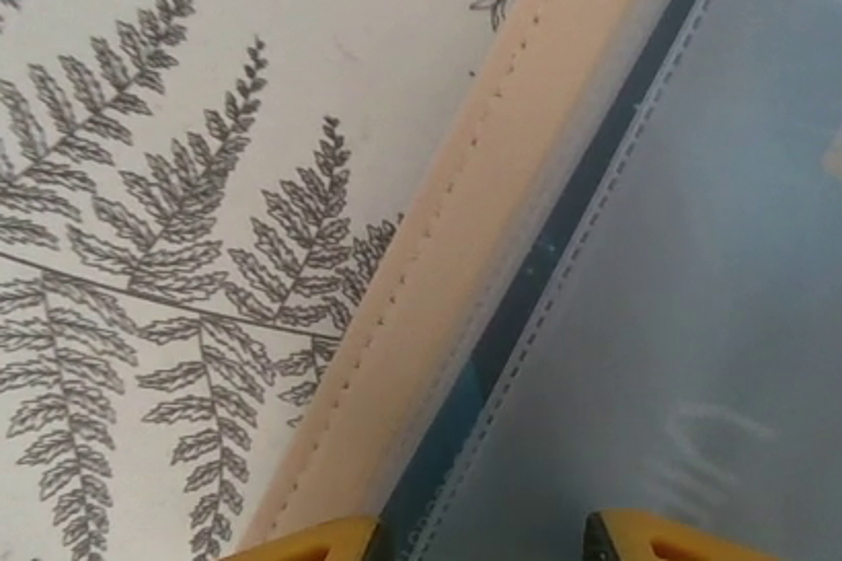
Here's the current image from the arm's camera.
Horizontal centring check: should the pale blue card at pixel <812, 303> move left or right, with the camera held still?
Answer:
Left
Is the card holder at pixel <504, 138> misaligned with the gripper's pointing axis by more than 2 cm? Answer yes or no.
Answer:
Yes
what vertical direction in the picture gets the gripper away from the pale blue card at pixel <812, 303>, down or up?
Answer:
Down
